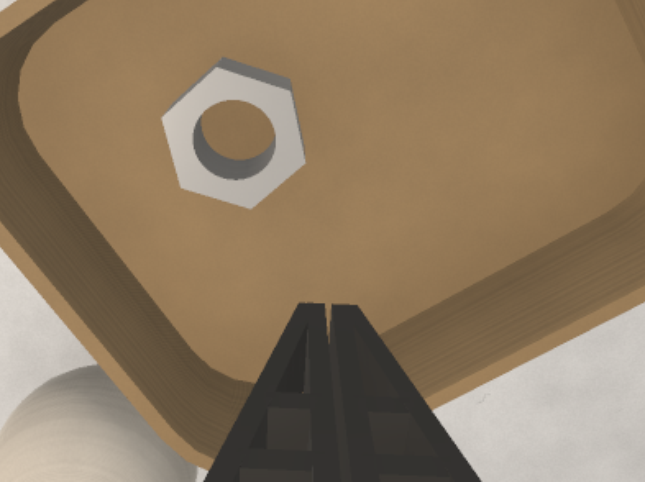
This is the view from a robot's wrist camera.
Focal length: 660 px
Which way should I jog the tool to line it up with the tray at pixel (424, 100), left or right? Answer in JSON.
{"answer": "right"}
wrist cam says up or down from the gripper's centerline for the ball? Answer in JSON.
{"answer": "down"}
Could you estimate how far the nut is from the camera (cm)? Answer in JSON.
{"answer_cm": 20.5}
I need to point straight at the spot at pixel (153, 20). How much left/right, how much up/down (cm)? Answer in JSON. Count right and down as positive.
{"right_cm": -5.0, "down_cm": -4.0}
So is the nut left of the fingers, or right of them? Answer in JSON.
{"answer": "left"}
